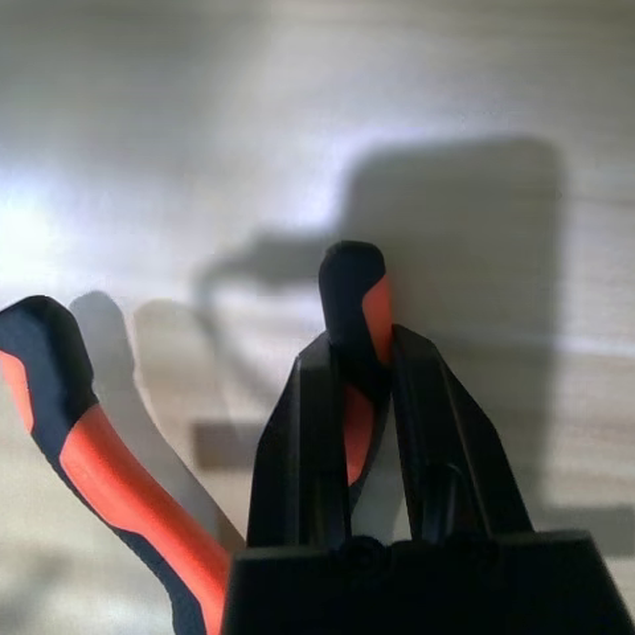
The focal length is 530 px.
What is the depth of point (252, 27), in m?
0.146
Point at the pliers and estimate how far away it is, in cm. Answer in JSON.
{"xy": [475, 569], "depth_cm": 6.3}
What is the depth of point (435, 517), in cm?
8.7
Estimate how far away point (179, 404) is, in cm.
16.4
